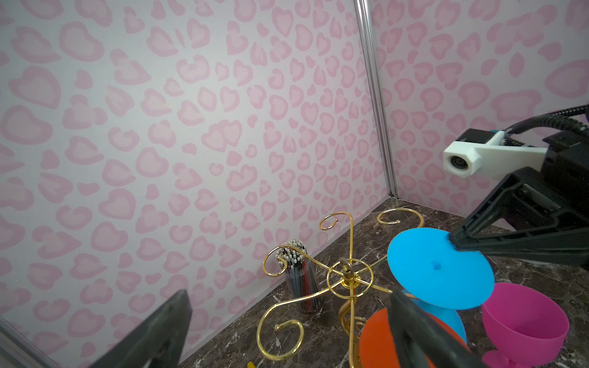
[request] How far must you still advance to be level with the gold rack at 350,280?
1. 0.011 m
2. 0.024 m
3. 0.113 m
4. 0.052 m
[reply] 3.
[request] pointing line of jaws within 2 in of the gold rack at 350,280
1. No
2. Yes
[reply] 1.
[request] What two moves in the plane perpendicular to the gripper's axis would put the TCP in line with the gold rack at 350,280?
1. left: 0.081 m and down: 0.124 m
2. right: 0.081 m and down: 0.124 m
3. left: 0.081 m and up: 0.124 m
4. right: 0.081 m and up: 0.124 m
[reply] 2.
